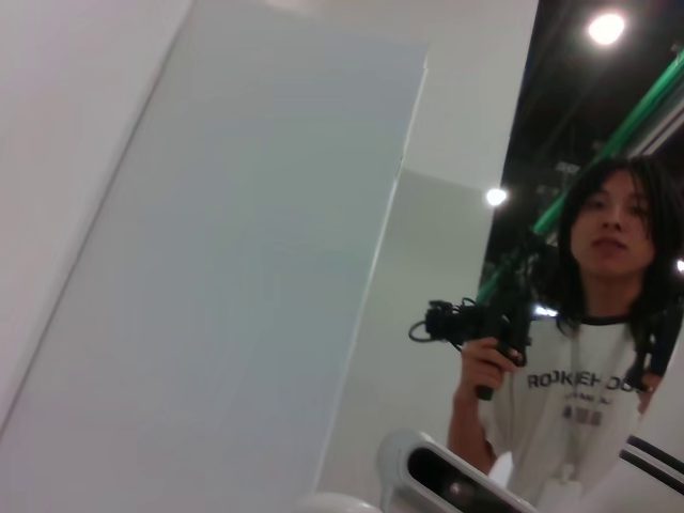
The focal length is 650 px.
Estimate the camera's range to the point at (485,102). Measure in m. ~2.47 m
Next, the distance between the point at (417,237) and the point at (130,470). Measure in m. ~1.61 m
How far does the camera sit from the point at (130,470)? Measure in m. ~0.78 m
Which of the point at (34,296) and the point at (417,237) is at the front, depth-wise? The point at (34,296)
